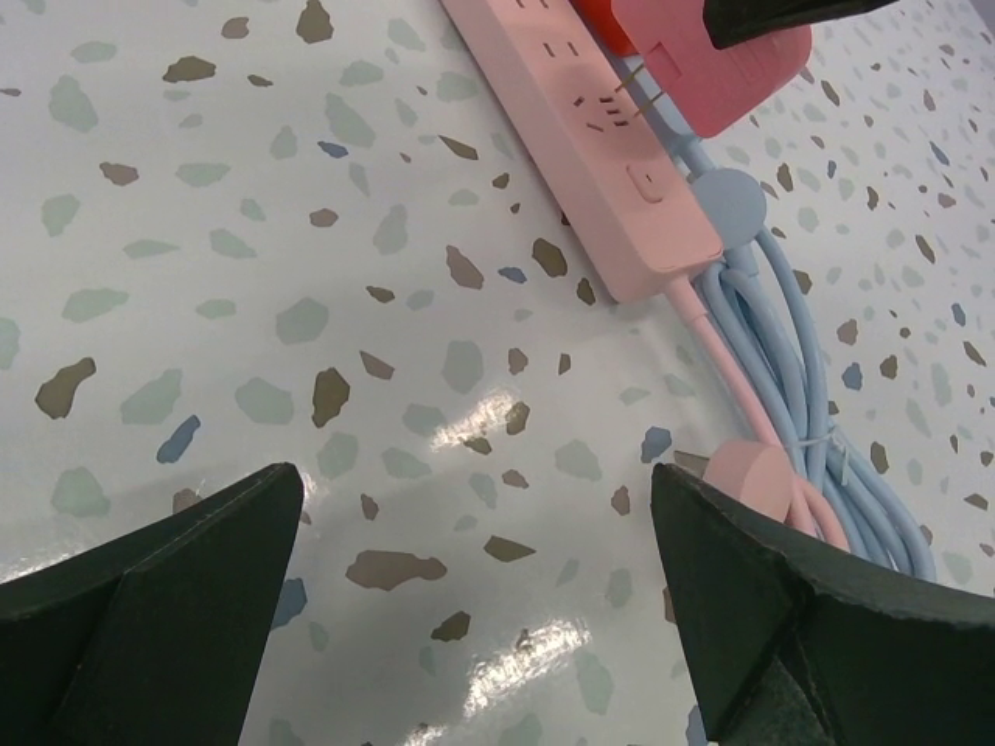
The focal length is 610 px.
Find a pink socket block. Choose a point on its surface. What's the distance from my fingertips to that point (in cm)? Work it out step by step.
Where the fingertips would meet: pixel (473, 478), depth ≈ 14.8 cm
Pink socket block: pixel (641, 224), depth ≈ 22.6 cm
Ahead = object depth - fingertip depth = 22.6 - 14.8 = 7.8 cm
Right of the fingertips ≈ 5.8 cm
Down from the fingertips ≈ -8.2 cm
Distance = sqrt(ahead^2 + right^2 + down^2) = sqrt(7.8^2 + 5.8^2 + (-8.2)^2) = 12.7 cm
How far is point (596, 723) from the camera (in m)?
0.198
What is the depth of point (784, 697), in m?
0.081
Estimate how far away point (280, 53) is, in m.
0.239
